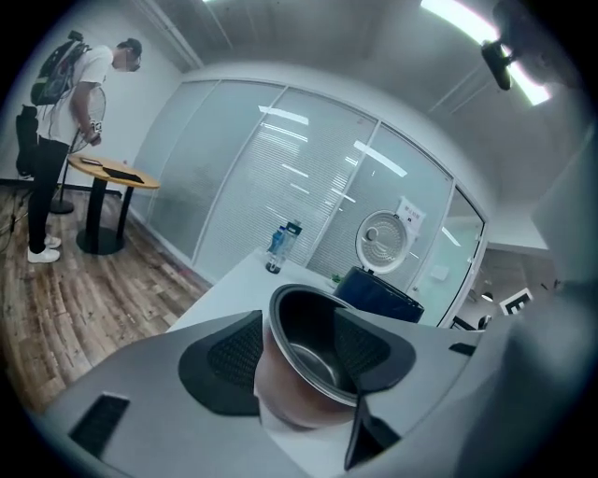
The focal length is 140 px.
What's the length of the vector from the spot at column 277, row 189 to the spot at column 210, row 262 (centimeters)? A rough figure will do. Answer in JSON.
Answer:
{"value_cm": 101}
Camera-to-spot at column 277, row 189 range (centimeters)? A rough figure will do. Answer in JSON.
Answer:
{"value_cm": 123}
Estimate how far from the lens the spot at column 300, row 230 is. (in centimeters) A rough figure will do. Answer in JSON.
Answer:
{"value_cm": 61}
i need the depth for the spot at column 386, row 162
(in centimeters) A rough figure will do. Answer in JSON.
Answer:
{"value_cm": 113}
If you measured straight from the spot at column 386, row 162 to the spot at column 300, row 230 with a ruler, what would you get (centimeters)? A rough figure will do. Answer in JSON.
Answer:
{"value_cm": 122}
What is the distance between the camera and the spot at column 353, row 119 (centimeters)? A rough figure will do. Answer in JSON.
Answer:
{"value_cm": 112}
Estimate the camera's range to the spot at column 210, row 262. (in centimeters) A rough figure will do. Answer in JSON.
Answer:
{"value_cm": 135}
